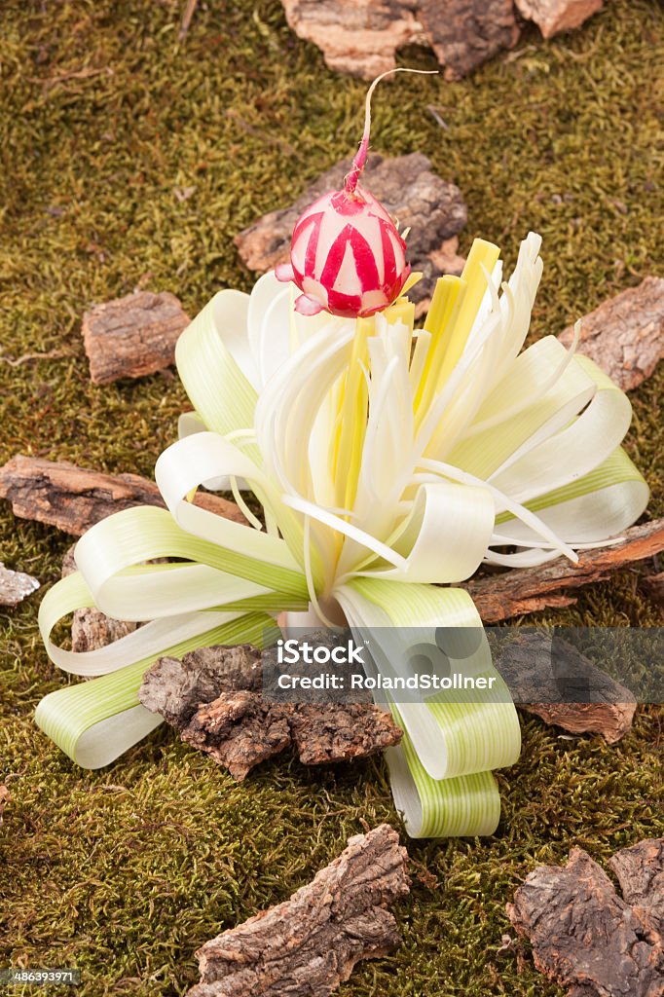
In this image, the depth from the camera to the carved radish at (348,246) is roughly 36 cm.
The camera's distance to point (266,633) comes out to 43 cm.
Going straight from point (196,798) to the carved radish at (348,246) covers 14 cm.
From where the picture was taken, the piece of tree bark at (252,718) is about 39 cm away.
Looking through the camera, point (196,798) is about 40 cm away.
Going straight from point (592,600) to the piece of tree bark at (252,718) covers 11 cm.
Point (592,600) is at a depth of 45 cm.
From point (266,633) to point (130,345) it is 12 cm.
